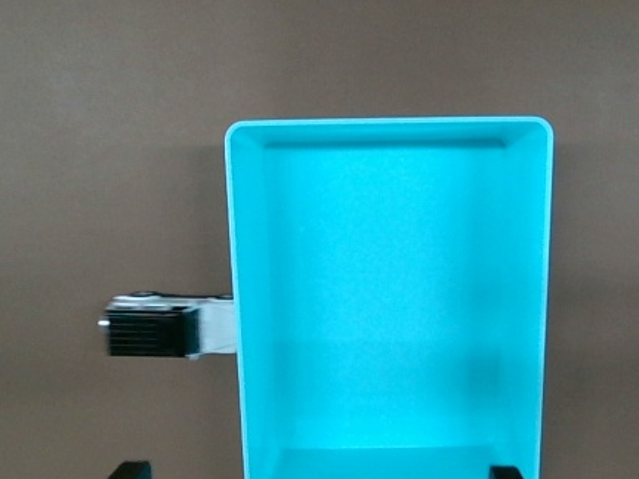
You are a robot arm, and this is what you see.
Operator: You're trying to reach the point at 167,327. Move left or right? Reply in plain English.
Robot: I'd say left.
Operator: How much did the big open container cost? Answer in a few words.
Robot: Can't tell from the photo.
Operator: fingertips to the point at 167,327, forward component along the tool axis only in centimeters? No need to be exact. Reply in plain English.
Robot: Around 31 centimeters forward.
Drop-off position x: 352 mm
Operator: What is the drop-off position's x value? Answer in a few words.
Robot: 352 mm
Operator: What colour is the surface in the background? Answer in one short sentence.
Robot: The surface is a greyish brown.
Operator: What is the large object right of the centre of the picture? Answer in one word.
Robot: Bin
